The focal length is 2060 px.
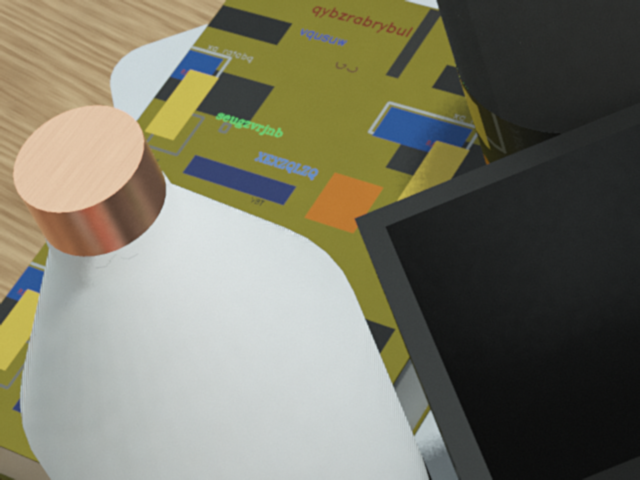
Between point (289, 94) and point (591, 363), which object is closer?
point (591, 363)

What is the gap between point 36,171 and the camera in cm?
44.9

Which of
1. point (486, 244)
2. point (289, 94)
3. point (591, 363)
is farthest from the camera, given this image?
point (289, 94)

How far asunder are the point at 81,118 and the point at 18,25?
1.680ft

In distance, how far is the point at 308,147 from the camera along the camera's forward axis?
2.662 feet

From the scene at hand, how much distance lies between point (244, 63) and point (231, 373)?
15.49 inches

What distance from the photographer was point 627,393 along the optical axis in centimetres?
69.5

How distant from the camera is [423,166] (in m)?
0.79

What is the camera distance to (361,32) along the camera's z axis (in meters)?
0.84

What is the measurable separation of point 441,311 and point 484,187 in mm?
53

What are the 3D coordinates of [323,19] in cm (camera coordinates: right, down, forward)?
(0.1, -9.1, 85.3)

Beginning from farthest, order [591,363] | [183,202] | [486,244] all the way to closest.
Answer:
[591,363] > [486,244] > [183,202]

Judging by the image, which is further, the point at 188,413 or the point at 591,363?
the point at 591,363

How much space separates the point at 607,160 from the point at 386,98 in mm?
221

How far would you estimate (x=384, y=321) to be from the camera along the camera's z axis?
2.458ft

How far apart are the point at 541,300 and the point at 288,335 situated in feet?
0.60

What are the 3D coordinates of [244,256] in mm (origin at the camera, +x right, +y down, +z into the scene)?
(-17, 4, 476)

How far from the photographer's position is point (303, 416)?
48.0 centimetres

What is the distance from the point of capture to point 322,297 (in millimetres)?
493

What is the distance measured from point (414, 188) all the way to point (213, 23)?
0.14 m

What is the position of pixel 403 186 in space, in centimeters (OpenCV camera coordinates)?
(3.2, -2.0, 78.6)

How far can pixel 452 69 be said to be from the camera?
2.681 ft

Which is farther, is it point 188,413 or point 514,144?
point 514,144
